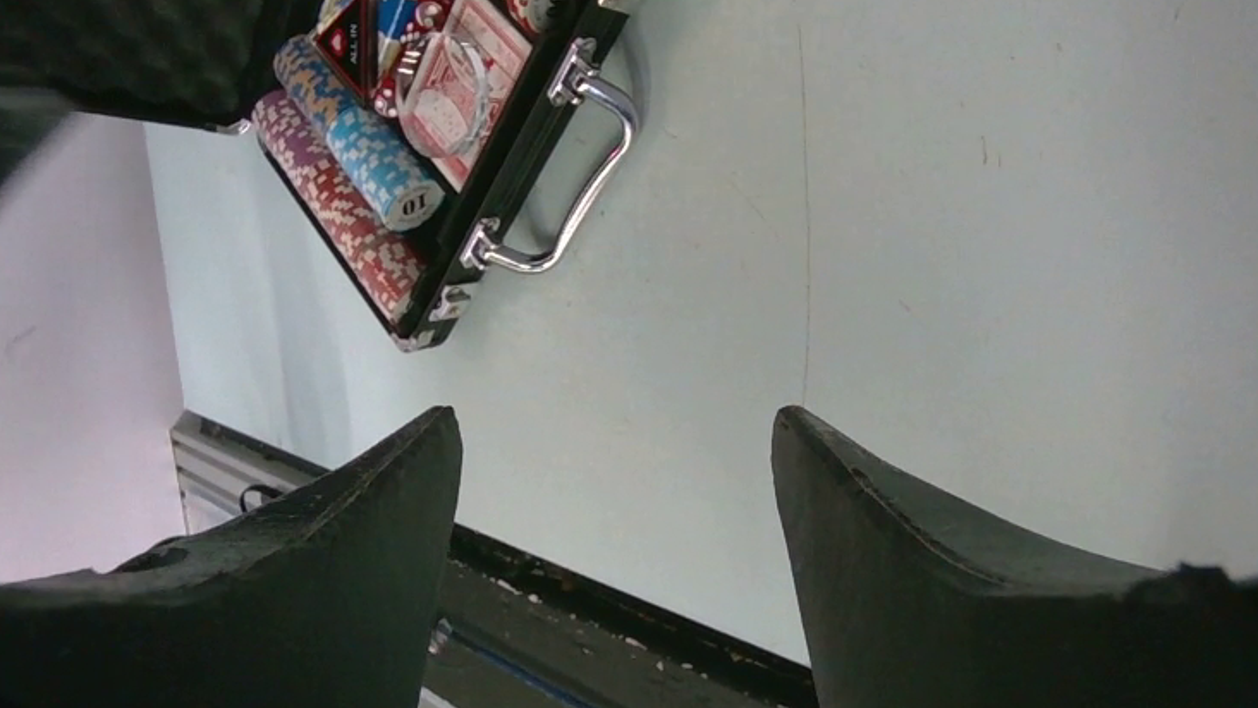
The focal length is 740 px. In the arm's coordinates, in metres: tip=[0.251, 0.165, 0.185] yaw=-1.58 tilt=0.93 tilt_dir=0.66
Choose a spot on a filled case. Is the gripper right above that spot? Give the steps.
Filled case: at (504, 177)
Where the gripper would land: (915, 305)
Offset right in the picture ≈ -0.189 m
Offset up in the picture ≈ 0.049 m
Picture right, in the arm's axes = (cos(yaw), sin(yaw)) = (cos(-1.58), sin(-1.58)) = (-0.009, -1.000)
Picture up, in the arm's axes = (-sin(yaw), cos(yaw)) = (1.000, -0.009)
Move = offset right * picture right + offset up * picture up = -0.189 * (-0.009, -1.000) + 0.049 * (1.000, -0.009) = (0.051, 0.189) m
Goal = tip + move = (0.251, 0.165) + (0.051, 0.189) = (0.302, 0.354) m
Length of the move = sqrt(0.051^2 + 0.189^2) = 0.196 m
Lined up (within 0.02 m)? 0.196 >= 0.02, so no
